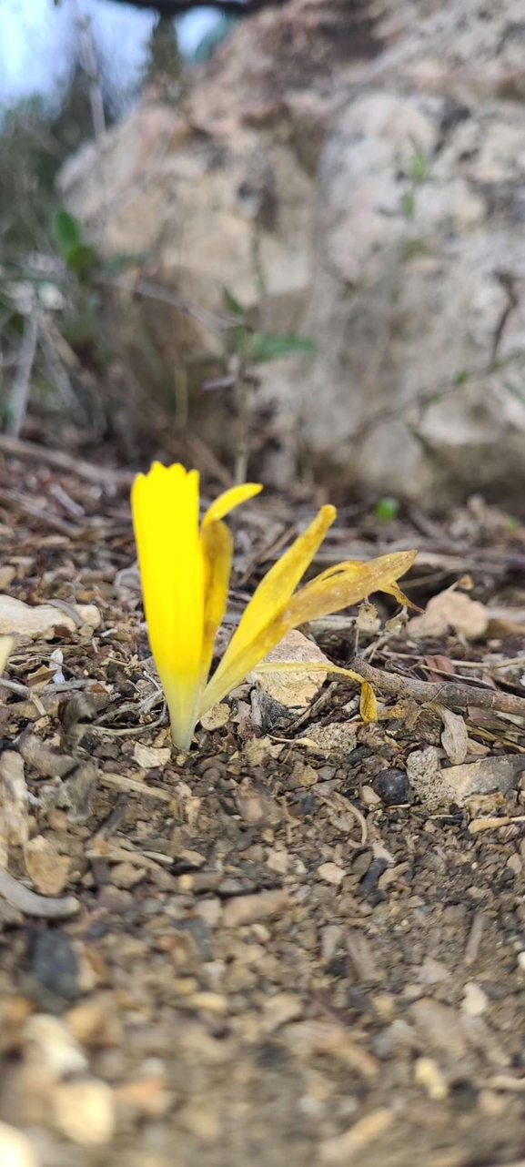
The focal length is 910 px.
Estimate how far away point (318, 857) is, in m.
0.192
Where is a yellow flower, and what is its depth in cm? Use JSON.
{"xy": [205, 588], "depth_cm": 18.5}
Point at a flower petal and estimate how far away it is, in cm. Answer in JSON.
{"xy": [172, 586], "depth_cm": 18.1}
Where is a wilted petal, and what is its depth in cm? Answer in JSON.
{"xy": [300, 613], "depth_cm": 18.7}
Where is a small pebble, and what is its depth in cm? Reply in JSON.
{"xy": [55, 963], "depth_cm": 15.5}
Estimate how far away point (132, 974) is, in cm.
15.8
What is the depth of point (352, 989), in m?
0.170
